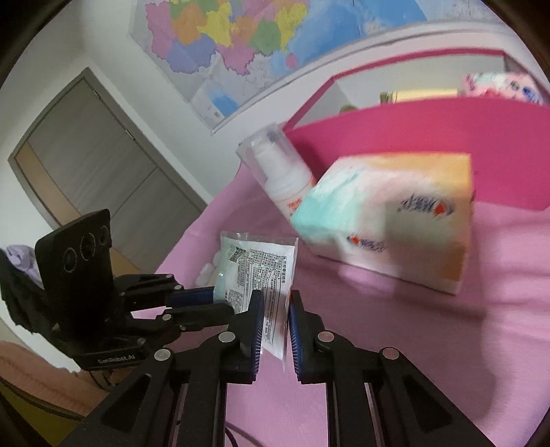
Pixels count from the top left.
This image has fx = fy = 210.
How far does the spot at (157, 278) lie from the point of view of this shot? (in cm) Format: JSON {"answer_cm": 19.2}
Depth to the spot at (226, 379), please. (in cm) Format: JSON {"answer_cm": 6.5}
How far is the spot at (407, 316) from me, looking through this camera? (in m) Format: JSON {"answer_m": 0.114}
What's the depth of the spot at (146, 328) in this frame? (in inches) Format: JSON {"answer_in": 4.9}
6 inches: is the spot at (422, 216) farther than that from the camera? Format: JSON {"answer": false}
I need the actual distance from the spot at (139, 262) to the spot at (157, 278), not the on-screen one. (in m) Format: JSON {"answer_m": 1.267}
